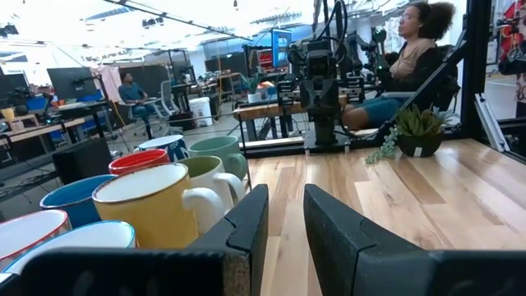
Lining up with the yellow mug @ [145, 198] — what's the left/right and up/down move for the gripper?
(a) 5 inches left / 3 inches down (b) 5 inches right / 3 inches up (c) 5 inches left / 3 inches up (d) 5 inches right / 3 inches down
(a)
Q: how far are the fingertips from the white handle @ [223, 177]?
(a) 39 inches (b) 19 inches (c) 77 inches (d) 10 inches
(d)
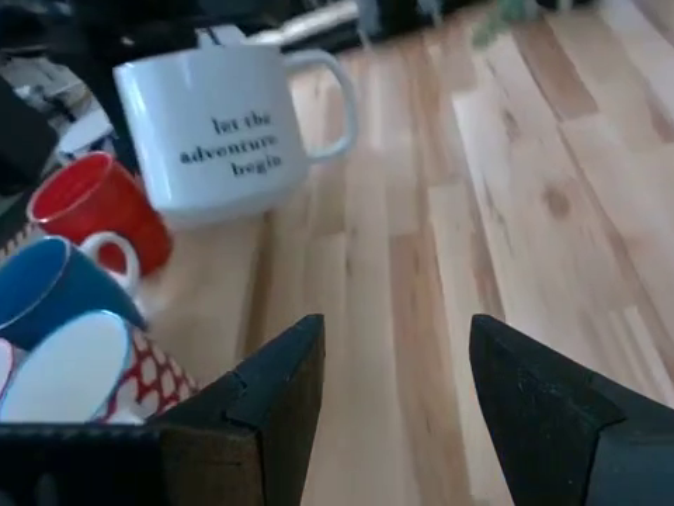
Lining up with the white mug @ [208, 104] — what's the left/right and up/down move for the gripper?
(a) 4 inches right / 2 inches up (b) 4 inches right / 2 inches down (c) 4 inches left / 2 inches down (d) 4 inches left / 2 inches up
(d)
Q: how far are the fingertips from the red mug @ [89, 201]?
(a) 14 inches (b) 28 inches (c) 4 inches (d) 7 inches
(a)
